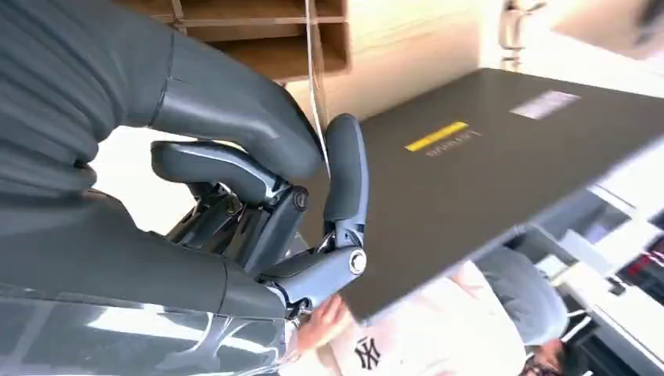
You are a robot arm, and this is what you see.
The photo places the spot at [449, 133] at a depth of 36 centimetres.
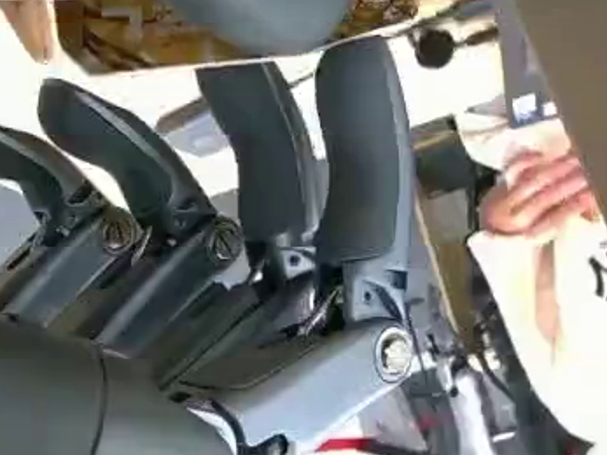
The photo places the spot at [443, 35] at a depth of 45 centimetres.
